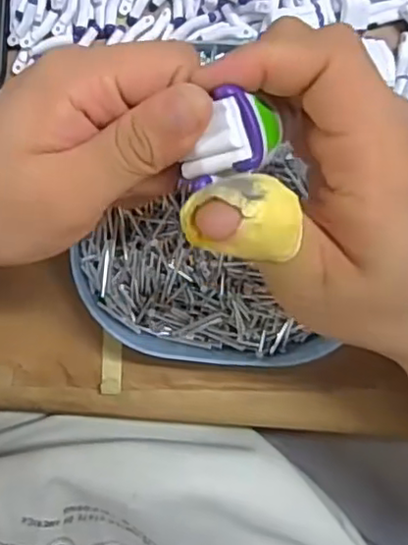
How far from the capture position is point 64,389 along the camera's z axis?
0.320 metres

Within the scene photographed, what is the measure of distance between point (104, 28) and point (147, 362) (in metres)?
0.170

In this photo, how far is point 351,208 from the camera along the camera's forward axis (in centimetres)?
18.5

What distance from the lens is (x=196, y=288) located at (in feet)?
0.987

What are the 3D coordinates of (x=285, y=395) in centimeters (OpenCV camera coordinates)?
(3.9, 6.1, 34.0)

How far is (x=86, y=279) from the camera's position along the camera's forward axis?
286mm

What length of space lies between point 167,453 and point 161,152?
0.201 meters

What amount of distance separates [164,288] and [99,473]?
0.100m

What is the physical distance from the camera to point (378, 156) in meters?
0.178

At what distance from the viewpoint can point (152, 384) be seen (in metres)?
0.325

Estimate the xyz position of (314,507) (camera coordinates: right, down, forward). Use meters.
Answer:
(0.055, 0.123, 0.367)

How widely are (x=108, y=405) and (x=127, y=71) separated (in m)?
0.194

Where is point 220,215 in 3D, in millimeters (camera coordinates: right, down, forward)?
(3, -16, 163)

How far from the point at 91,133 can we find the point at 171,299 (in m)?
0.128

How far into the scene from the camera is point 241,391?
334 mm

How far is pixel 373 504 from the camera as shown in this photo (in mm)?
435

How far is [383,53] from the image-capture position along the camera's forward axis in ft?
0.991
